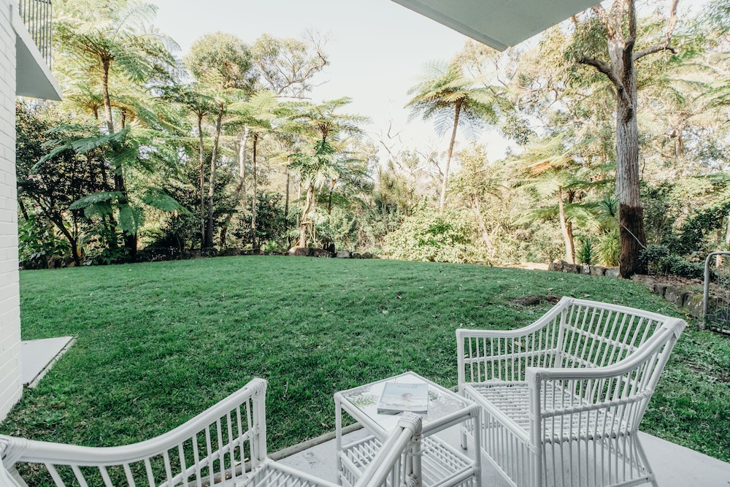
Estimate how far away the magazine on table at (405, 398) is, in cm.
146.2
